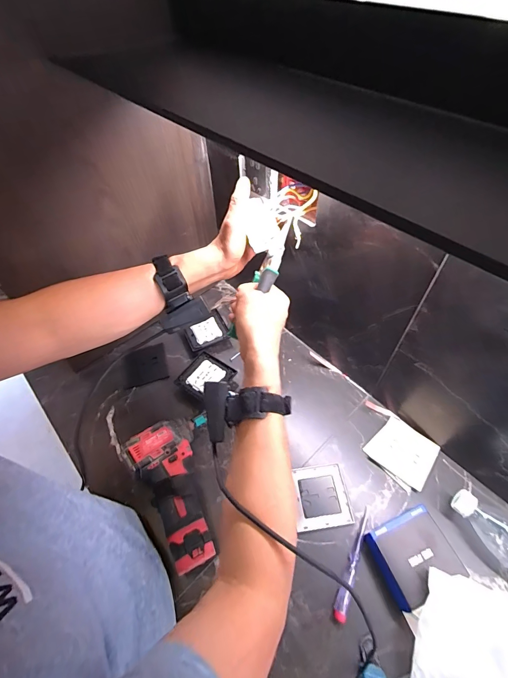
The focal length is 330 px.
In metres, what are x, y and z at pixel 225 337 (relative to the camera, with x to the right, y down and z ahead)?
(-0.059, -0.004, 0.683)

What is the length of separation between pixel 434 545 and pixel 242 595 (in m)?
0.300

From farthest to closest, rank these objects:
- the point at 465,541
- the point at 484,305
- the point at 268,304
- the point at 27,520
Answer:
1. the point at 465,541
2. the point at 268,304
3. the point at 484,305
4. the point at 27,520

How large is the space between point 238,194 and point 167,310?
0.188 metres

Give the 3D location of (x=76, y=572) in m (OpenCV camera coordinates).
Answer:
(-0.151, 0.198, 0.289)

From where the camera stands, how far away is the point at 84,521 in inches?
13.91

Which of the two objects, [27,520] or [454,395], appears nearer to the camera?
[27,520]

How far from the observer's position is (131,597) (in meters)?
0.371

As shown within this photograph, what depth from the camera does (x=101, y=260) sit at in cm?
52.9

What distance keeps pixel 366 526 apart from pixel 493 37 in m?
0.546

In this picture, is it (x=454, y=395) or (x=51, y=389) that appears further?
(x=51, y=389)

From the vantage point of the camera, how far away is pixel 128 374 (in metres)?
0.652

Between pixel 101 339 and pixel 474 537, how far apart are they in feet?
1.897

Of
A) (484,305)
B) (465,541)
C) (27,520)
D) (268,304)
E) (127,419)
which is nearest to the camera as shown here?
(27,520)

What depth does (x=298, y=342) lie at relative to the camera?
0.692m

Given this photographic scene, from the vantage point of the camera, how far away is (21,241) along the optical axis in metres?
0.463

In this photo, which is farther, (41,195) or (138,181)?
(138,181)

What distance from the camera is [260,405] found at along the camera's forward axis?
0.363 metres

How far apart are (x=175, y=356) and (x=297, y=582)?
430mm

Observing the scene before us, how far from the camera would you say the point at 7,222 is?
1.467 feet

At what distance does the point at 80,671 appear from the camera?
0.226 m

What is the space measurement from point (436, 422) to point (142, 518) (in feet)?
1.560

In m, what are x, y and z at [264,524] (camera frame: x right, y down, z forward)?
(0.010, 0.169, 0.307)
